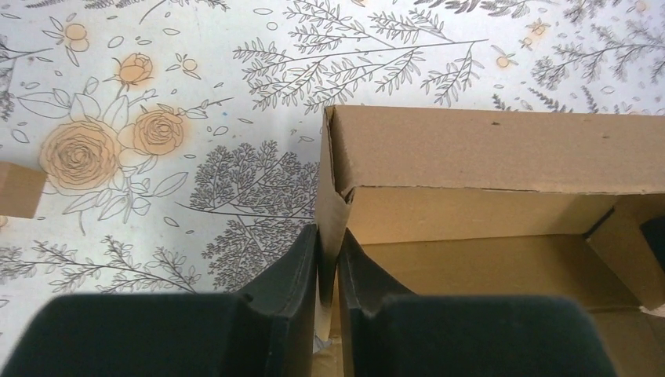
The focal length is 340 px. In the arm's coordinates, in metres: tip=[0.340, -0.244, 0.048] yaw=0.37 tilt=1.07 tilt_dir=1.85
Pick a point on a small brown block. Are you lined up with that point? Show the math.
Small brown block: at (21, 180)
Where the gripper would land if it went straight down: (329, 234)
Error right in the picture ~ -0.143 m
Error up in the picture ~ 0.024 m
Picture right, in the arm's axes = (cos(yaw), sin(yaw)) = (cos(0.37), sin(0.37)) = (0.932, 0.362)
Picture up, in the arm's axes = (-sin(yaw), cos(yaw)) = (-0.362, 0.932)
Move = error right * picture right + error up * picture up = -0.143 * (0.932, 0.362) + 0.024 * (-0.362, 0.932) = (-0.142, -0.029) m
New position = tip + move = (0.340, -0.244) + (-0.142, -0.029) = (0.198, -0.273) m
Distance to move = sqrt((-0.142)**2 + (-0.029)**2) = 0.145 m
Lined up (within 0.02 m)? 0.145 >= 0.02, so no
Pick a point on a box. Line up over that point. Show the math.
Box: at (495, 202)
Where the gripper would land if it went straight down: (329, 234)
Error right in the picture ~ 0.092 m
Error up in the picture ~ 0.019 m
Picture right, in the arm's axes = (cos(yaw), sin(yaw)) = (cos(0.37), sin(0.37)) = (0.932, 0.362)
Picture up, in the arm's axes = (-sin(yaw), cos(yaw)) = (-0.362, 0.932)
Move = error right * picture right + error up * picture up = 0.092 * (0.932, 0.362) + 0.019 * (-0.362, 0.932) = (0.079, 0.051) m
New position = tip + move = (0.340, -0.244) + (0.079, 0.051) = (0.419, -0.193) m
Distance to move = sqrt(0.079**2 + 0.051**2) = 0.094 m
Lined up before moving (within 0.02 m)? 0.094 >= 0.02, so no
